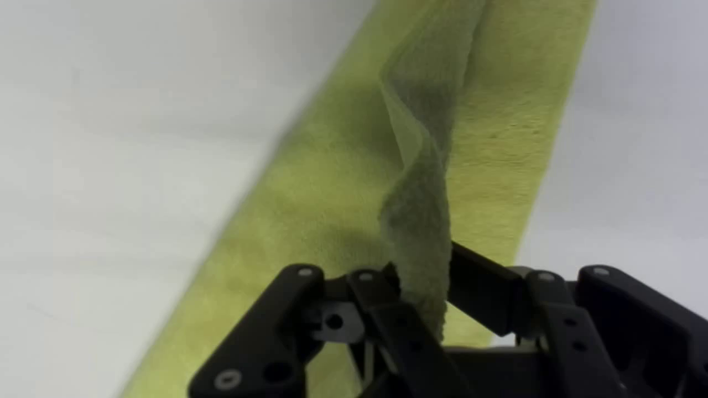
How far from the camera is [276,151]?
23.6cm

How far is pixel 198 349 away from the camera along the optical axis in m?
0.298

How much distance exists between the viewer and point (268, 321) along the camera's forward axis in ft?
0.335

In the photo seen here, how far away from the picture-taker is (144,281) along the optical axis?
0.892ft

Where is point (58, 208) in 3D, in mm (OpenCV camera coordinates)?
(-180, 4, 246)

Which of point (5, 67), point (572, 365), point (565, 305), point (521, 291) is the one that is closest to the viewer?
point (572, 365)

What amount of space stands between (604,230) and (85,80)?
32.5 cm

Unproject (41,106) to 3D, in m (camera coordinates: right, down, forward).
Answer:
(-0.170, -0.052, 0.221)

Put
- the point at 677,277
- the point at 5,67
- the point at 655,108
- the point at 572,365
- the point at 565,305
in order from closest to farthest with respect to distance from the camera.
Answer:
the point at 572,365, the point at 565,305, the point at 5,67, the point at 655,108, the point at 677,277

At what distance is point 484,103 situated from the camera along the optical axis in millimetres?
225

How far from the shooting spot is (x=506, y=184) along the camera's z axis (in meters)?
0.248

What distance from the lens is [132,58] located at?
0.211m

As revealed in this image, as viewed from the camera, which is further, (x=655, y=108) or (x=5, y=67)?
(x=655, y=108)

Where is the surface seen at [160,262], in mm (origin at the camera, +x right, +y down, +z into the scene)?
(-128, 41, 266)

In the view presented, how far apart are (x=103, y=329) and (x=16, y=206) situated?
0.331 feet

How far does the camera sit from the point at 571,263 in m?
0.281

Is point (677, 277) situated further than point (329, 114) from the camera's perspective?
Yes

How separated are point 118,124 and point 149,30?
5.5 cm

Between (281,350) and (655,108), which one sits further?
(655,108)

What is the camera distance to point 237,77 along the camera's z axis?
217 mm

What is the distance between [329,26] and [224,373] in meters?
0.177

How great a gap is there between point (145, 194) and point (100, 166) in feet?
0.093

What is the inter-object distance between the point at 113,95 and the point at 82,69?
19mm
